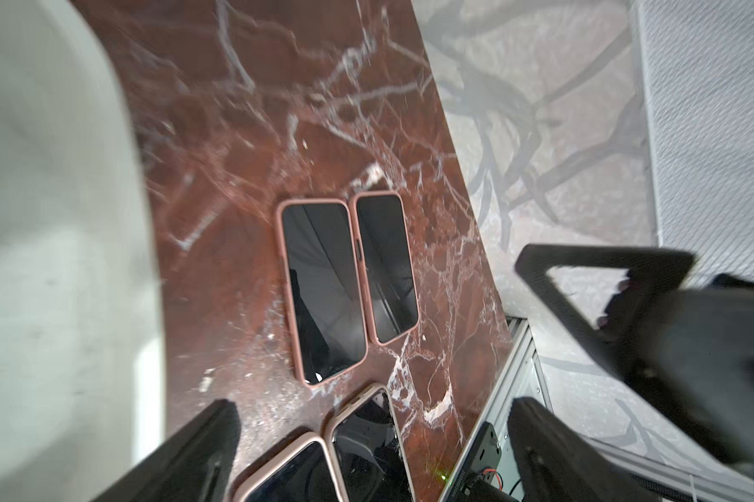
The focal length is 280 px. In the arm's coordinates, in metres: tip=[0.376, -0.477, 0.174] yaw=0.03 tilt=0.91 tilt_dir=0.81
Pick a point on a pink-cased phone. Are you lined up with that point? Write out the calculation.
Pink-cased phone: pixel (372, 192)
Going straight down, the gripper lands at: (230, 346)
Error right in the picture ≈ 0.135 m
Error up in the picture ≈ 0.136 m
Picture right, in the arm's axes = (cos(yaw), sin(yaw)) = (cos(0.03), sin(0.03)) = (1.000, 0.030)
Picture up, in the arm's axes = (-sin(yaw), cos(yaw)) = (-0.030, 1.000)
Move = error right × picture right + error up × picture up = 0.135 × (1.000, 0.030) + 0.136 × (-0.030, 1.000) = (0.131, 0.140) m
Goal = tip + move = (0.376, -0.477) + (0.131, 0.140) = (0.507, -0.337) m
Length of the move = √(0.131² + 0.140²) = 0.192 m
Lined up (within 0.02 m)? 0.192 ≥ 0.02, so no
